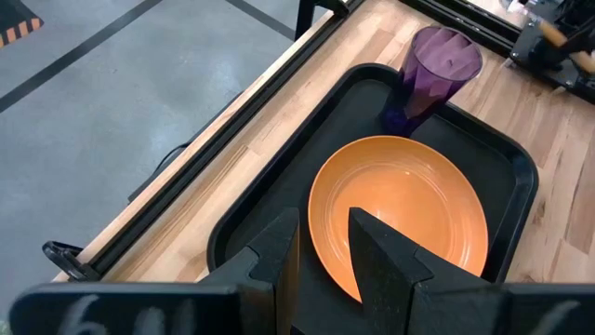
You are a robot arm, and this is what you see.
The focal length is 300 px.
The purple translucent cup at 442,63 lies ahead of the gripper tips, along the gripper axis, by 33 centimetres.
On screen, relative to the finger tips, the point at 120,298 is lower.
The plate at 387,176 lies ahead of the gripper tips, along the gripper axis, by 34 centimetres.
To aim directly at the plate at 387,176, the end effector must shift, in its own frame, down.
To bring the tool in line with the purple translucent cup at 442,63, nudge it right.
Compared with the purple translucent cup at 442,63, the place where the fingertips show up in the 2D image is lower.
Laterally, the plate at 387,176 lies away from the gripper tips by 12 centimetres right.
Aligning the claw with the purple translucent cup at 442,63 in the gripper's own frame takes 18 centimetres right and 5 centimetres up.
